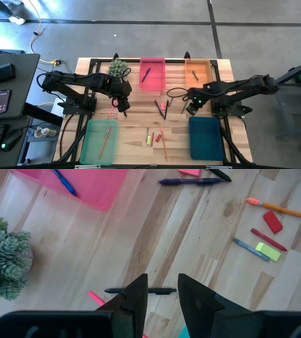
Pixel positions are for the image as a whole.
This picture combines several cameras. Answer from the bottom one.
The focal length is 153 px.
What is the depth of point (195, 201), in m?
0.324
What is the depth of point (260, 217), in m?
0.328
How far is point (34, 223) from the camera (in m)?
0.312
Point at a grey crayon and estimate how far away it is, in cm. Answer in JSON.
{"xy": [248, 249], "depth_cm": 32.3}
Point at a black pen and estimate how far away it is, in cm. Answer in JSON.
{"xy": [157, 291], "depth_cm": 31.4}
